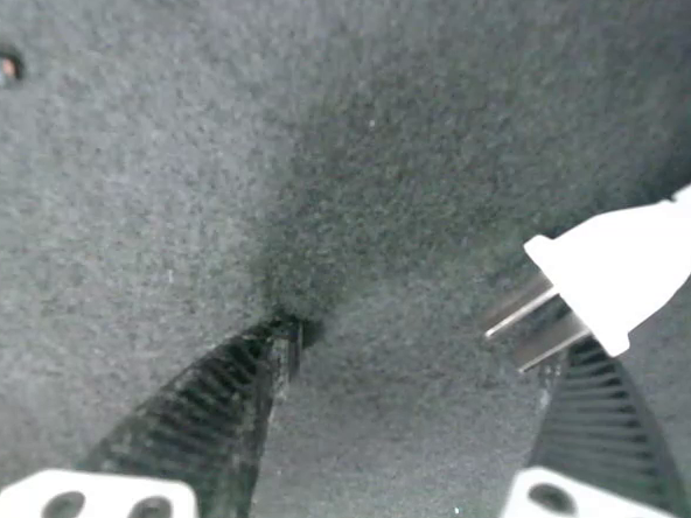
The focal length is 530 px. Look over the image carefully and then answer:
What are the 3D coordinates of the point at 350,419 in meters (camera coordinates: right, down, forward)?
(0.001, 0.041, 0.136)

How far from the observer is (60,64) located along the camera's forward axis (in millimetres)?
84

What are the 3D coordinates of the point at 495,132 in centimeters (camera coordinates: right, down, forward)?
(2.6, -2.2, 9.2)

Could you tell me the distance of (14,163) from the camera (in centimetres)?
9.4

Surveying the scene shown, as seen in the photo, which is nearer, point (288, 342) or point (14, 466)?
point (288, 342)

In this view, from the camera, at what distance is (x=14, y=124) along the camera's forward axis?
0.090 metres

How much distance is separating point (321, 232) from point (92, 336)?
6.0 centimetres

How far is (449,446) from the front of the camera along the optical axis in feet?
0.462

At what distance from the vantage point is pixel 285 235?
0.103m

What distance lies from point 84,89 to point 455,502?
14.2 centimetres

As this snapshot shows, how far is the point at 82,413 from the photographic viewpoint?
0.137 metres

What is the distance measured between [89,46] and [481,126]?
0.065 metres

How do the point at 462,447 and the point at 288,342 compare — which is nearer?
the point at 288,342

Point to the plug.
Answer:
(618, 280)

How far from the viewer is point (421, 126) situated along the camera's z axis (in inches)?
3.56

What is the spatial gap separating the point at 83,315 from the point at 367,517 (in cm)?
10.2

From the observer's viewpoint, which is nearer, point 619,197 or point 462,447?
point 619,197

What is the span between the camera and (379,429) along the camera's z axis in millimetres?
138
